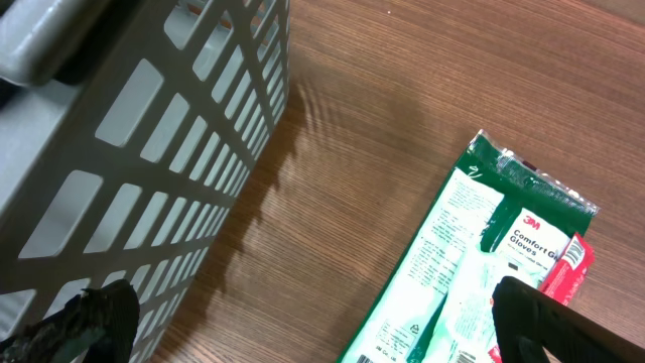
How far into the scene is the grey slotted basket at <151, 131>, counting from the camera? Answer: 12.2 cm
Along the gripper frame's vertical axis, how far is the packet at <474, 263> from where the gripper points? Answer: 11.2 cm down
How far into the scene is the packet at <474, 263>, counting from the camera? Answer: 27.8 cm
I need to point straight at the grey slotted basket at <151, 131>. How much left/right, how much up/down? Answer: 6.4 cm left, then 3.6 cm up
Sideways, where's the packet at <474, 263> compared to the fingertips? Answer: 12.9 cm right
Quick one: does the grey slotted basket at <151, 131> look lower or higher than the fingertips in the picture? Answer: higher
